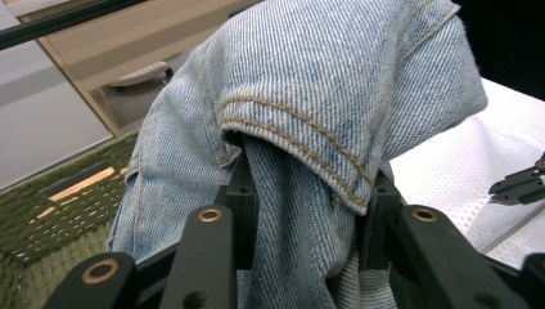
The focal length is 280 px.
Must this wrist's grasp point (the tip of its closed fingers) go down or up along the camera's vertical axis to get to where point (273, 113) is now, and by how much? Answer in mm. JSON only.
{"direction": "up", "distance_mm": 18}

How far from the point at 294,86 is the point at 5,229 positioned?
44.8 centimetres

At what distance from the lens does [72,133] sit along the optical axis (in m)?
1.344

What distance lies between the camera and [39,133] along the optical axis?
1266 millimetres

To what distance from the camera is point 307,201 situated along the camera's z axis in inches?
3.07

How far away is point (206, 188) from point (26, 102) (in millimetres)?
1503

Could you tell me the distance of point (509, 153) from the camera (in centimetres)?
39.2

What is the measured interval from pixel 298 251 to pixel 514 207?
0.388m

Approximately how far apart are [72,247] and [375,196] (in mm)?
458

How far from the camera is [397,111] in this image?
84 millimetres

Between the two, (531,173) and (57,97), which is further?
(57,97)

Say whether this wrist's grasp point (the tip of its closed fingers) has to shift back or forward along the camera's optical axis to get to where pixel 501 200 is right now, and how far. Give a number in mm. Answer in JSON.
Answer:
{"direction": "forward", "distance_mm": 148}

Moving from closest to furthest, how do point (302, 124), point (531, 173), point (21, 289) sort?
point (302, 124)
point (531, 173)
point (21, 289)

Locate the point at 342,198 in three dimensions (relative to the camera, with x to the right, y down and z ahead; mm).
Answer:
(19, 12, 76)

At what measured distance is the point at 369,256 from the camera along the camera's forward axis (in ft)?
0.261

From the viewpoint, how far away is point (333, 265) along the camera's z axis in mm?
76

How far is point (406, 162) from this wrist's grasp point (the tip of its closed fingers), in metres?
0.348

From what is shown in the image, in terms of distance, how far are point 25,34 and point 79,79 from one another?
1.101 ft

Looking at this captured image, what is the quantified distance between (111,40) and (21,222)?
112.8 cm

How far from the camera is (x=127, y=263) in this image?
0.059 metres

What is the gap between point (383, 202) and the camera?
0.255 feet

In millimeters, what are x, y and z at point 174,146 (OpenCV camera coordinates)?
(-41, -4, 115)

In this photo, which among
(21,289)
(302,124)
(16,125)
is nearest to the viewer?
(302,124)

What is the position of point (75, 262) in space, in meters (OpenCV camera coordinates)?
(-0.269, 0.146, 0.376)

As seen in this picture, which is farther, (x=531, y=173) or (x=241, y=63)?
(x=531, y=173)

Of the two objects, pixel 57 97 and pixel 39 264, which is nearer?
pixel 39 264

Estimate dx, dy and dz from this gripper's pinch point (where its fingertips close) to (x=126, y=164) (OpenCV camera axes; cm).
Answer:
(-21.2, 0.6, 27.2)
